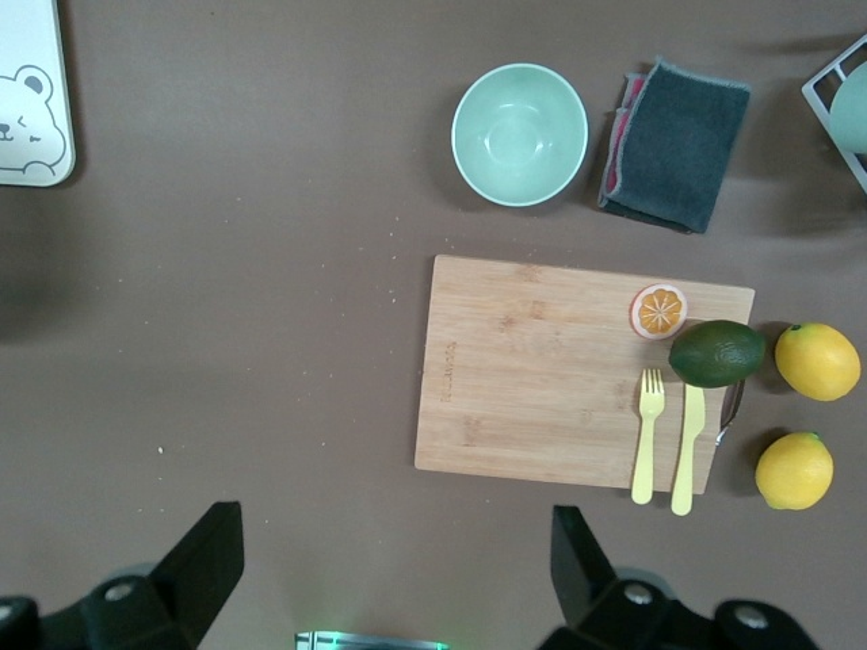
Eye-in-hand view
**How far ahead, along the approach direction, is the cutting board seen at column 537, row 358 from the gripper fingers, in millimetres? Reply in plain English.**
386 mm more.

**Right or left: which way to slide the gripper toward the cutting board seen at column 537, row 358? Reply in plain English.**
right

